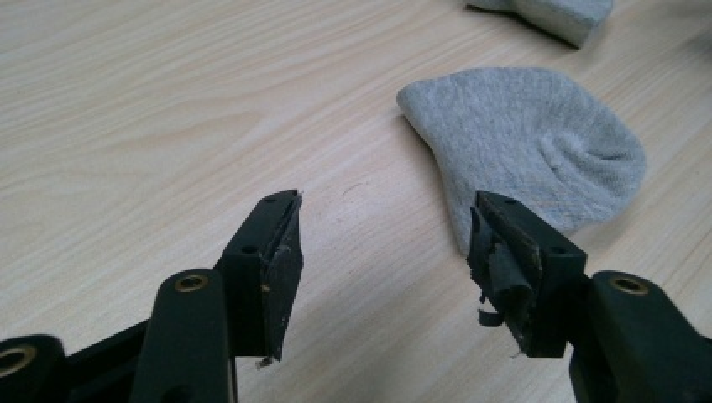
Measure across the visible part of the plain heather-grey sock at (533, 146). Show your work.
True size ≈ 8.1 cm
Opposite edges: (440, 168), (623, 126)
Size in the image = sqrt((623 - 440)^2 + (168 - 126)^2) = 188 px
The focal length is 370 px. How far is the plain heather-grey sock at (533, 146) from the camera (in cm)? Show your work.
Depth = focal length * true size / size in the image = 370 * 8.1 / 188 = 15.9 cm
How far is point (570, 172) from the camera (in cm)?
14.9
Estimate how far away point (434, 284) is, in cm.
12.8
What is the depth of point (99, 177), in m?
0.147
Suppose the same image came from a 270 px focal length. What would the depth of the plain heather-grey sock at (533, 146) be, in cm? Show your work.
Depth = focal length * true size / size in the image = 270 * 8.1 / 188 = 11.6 cm
